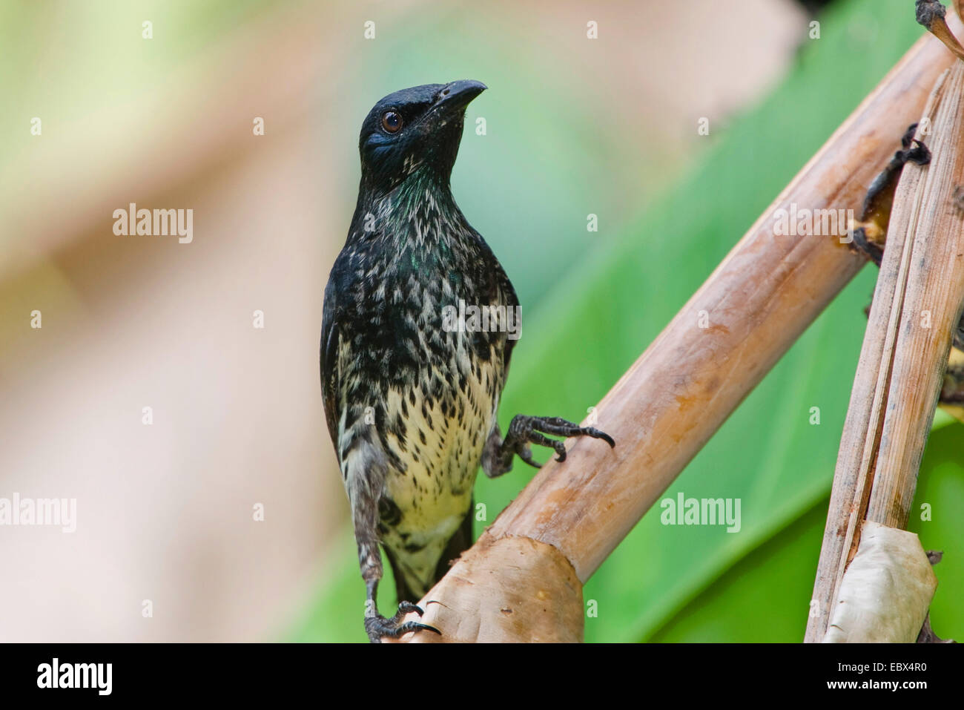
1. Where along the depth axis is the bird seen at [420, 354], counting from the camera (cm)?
35.7
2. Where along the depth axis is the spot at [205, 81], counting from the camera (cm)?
46.1
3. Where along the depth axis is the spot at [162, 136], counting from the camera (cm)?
45.6
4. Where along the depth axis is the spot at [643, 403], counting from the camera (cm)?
30.2
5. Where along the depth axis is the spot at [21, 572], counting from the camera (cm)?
41.9
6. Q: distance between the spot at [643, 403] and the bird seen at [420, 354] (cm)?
7.8
